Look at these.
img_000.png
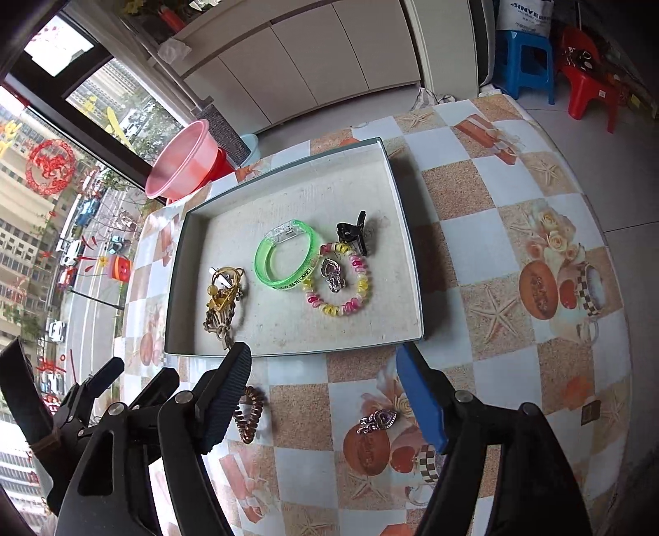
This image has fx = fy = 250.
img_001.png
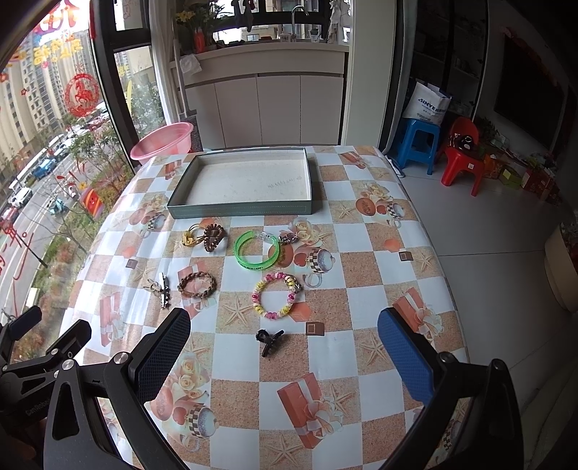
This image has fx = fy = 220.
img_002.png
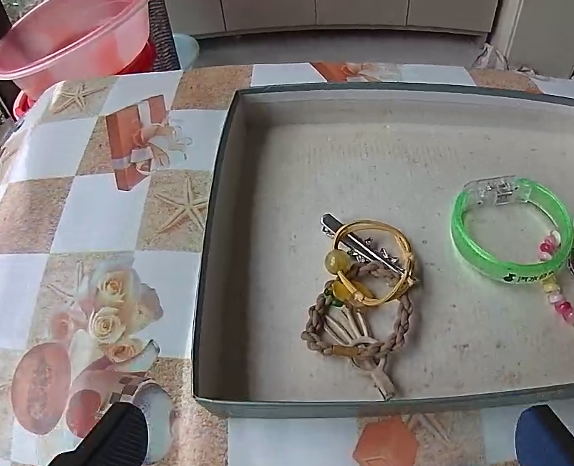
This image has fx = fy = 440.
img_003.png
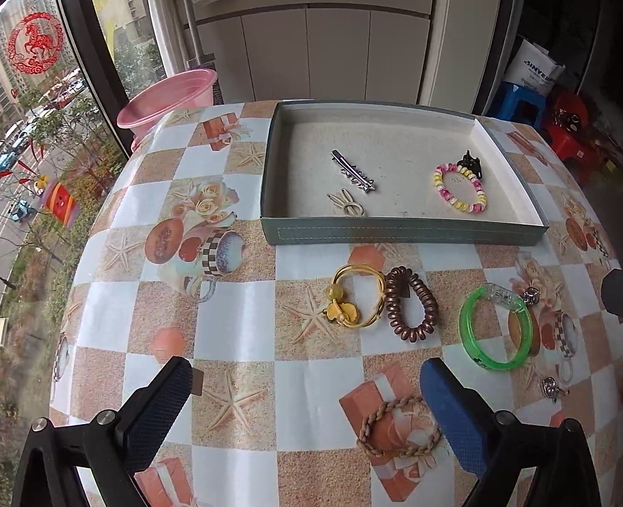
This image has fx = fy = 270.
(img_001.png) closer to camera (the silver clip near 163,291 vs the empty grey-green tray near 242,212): silver clip
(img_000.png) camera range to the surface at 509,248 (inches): 7.3
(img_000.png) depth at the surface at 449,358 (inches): 7.2
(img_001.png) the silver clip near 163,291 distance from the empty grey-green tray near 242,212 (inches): 8.1
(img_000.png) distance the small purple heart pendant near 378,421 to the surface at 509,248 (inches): 7.6
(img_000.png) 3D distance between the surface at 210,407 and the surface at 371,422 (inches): 6.1
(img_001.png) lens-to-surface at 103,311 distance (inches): 11.5
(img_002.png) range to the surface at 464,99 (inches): 11.4
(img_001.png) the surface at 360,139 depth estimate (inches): 53.9
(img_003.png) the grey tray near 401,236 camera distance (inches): 9.0
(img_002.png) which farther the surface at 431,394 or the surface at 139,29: surface at 139,29
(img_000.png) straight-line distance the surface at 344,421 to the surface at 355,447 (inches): 1.1
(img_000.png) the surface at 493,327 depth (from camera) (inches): 6.9
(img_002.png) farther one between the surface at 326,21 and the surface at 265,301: surface at 326,21
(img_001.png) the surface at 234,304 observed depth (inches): 12.4
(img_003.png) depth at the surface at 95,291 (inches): 8.1
